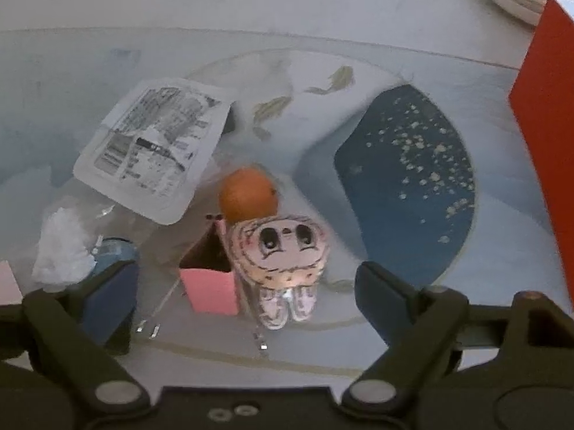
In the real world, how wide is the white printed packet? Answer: 0.063 m.
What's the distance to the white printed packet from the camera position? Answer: 0.223 m.
